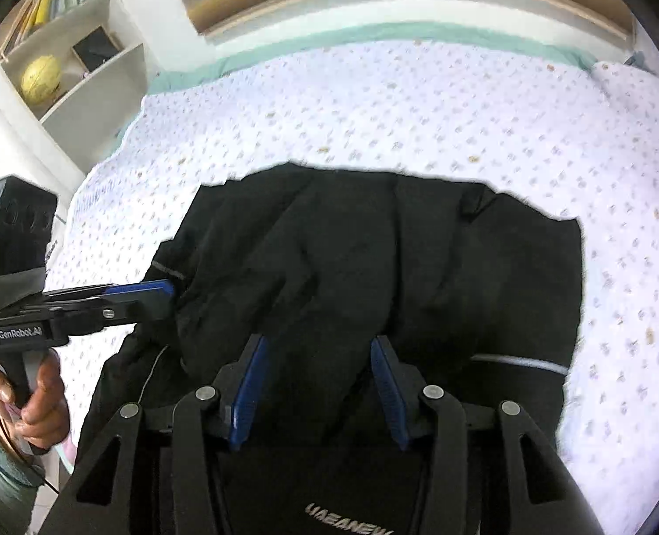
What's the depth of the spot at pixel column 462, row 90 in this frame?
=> ~39.2 cm.
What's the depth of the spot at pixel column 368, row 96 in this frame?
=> ~44.7 cm.
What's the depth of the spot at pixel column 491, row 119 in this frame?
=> ~34.3 cm.
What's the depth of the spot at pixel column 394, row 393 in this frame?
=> ~8.0 cm.
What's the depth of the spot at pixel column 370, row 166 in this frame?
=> ~36.1 cm.
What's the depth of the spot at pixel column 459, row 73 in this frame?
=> ~41.6 cm.
